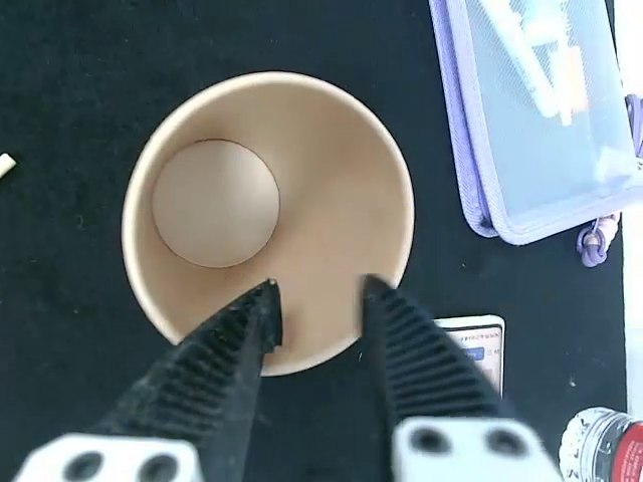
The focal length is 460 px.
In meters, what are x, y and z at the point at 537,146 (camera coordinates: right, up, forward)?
(0.129, 0.053, 0.268)

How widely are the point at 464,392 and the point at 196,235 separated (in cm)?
12.8

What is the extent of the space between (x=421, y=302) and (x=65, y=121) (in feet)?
0.597

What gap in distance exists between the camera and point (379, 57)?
0.224 metres

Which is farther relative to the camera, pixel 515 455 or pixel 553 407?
pixel 553 407

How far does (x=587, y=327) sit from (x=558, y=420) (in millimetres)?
62

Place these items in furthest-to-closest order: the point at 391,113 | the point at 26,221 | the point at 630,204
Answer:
the point at 630,204 > the point at 391,113 > the point at 26,221

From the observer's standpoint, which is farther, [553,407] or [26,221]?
[553,407]

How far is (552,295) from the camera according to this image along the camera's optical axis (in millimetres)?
284

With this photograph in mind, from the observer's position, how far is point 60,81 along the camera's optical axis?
0.537 feet

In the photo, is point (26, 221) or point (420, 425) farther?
point (26, 221)

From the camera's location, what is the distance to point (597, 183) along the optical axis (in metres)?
0.290

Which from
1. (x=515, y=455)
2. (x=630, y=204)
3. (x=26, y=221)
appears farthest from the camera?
(x=630, y=204)

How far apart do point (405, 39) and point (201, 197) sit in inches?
5.17

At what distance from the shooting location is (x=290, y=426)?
0.209 metres

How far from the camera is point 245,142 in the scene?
18.3cm

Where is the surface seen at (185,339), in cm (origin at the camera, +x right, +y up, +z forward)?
(-3.0, -2.4, 10.4)

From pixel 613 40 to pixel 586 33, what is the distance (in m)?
0.035

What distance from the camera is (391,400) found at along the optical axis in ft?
0.294

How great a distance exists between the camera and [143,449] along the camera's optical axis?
7.5 centimetres

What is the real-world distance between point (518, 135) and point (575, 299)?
0.375 feet

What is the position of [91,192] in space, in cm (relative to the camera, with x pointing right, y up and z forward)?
(-8.3, 1.6, 17.0)

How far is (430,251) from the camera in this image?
0.244m
